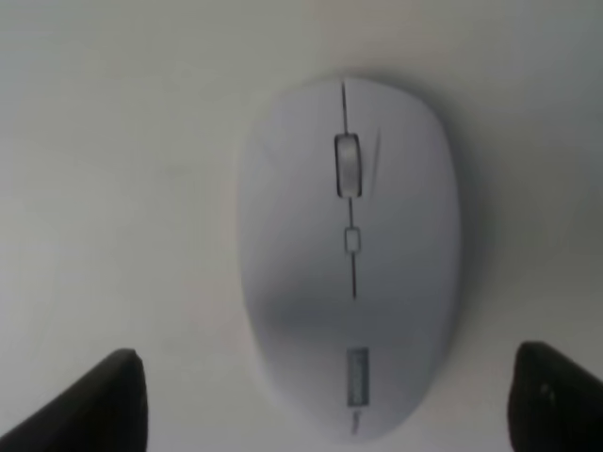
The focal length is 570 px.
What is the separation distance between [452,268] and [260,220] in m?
0.05

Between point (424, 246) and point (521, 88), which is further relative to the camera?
point (521, 88)

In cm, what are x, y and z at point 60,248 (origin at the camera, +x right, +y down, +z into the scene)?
(-7.1, 0.7, 17.1)

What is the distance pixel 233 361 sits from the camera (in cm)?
17.8

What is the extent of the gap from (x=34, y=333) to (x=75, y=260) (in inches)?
1.04

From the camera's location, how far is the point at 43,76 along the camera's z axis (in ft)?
0.53

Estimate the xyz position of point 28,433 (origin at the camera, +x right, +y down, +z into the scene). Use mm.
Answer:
(-37, 29, 79)

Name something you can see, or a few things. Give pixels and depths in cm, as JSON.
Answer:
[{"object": "mouse", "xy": [349, 254], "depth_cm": 14.4}]

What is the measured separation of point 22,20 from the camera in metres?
0.16

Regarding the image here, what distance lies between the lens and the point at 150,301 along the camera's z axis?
17.4 centimetres

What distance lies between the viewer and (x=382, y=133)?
5.86 inches

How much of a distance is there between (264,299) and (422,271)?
1.63 inches

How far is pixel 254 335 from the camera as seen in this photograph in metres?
0.15

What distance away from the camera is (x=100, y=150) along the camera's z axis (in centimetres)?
16.6

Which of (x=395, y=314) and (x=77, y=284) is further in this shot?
(x=77, y=284)

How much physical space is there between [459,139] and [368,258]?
0.167 feet

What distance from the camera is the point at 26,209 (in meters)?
0.17
